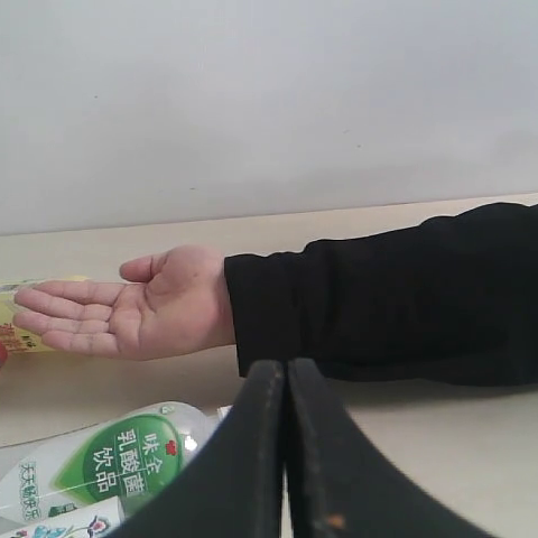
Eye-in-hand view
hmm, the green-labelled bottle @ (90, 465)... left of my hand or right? left
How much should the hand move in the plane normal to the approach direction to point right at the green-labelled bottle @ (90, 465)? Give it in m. 0.096 to the left, 0.131 down
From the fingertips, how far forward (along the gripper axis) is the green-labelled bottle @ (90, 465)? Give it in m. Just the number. 0.129
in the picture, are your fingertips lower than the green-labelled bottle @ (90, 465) no
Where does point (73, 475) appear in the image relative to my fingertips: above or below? below
